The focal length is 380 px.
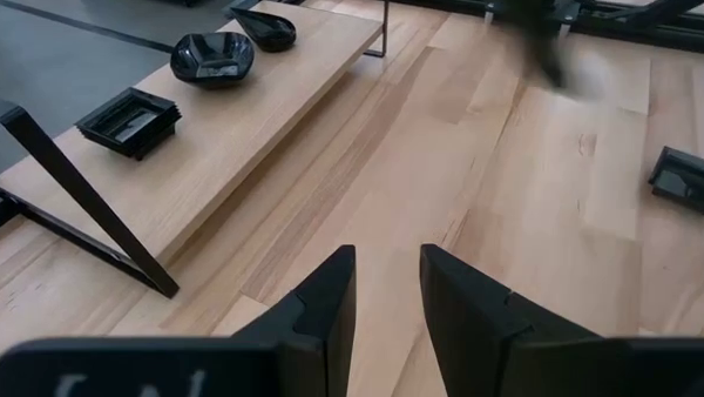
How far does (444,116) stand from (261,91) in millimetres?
204

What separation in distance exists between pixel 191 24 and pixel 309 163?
2.65 m

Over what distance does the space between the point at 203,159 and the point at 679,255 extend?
408 mm

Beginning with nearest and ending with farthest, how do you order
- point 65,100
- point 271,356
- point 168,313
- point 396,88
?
point 271,356
point 168,313
point 396,88
point 65,100

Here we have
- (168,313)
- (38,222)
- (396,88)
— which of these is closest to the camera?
(168,313)

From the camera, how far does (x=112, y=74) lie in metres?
2.19

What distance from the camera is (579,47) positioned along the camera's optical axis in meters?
0.52

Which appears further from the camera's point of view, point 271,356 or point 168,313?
point 168,313

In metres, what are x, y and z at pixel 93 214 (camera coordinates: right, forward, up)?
(-0.148, 0.216, -0.009)

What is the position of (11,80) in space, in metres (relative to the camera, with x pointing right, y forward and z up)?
(-1.987, 2.215, 0.688)

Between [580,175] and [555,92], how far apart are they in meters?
0.14

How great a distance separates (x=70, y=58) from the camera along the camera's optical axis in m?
2.34

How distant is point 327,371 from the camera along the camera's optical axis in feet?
0.20

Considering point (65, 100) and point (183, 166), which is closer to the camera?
point (183, 166)

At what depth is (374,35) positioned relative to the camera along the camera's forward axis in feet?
1.56

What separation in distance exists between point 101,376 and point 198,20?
3010 mm

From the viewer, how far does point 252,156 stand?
13.25 inches

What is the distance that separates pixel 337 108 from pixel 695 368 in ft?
1.43

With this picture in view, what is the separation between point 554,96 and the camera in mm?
446

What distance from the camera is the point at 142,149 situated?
33.3 centimetres

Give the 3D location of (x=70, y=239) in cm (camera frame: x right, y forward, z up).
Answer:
(-25.0, 33.7, -3.6)

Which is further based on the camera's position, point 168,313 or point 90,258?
point 90,258

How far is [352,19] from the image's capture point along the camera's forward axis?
49.9 centimetres
